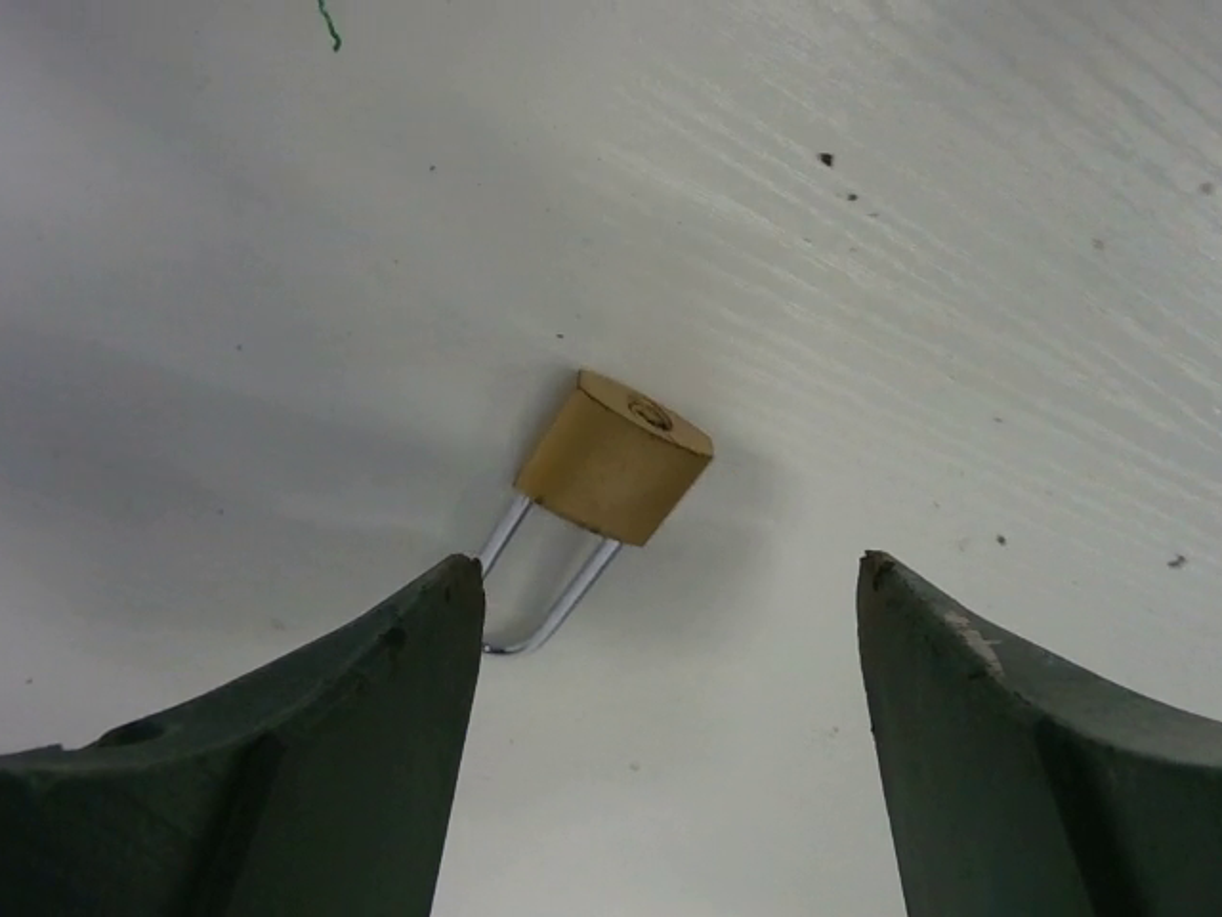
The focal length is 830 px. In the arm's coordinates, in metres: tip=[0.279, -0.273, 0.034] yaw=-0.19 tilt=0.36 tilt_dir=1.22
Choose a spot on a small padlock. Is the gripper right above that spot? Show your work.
Small padlock: pixel (617, 459)
Going straight down, the gripper lands at: (664, 520)
Error right in the picture ≈ -0.008 m
Error up in the picture ≈ 0.016 m
Picture right, in the arm's axes = (cos(yaw), sin(yaw)) = (cos(-0.19), sin(-0.19)) = (0.982, -0.189)
Picture up, in the arm's axes = (-sin(yaw), cos(yaw)) = (0.189, 0.982)
Move = error right · picture right + error up · picture up = -0.008 · (0.982, -0.189) + 0.016 · (0.189, 0.982) = (-0.005, 0.017) m
Goal = tip + move = (0.279, -0.273) + (-0.005, 0.017) = (0.274, -0.256) m
Length of the move = √((-0.005)² + 0.017²) = 0.018 m
Lined up (within 0.02 m)? 0.018 < 0.02, so yes
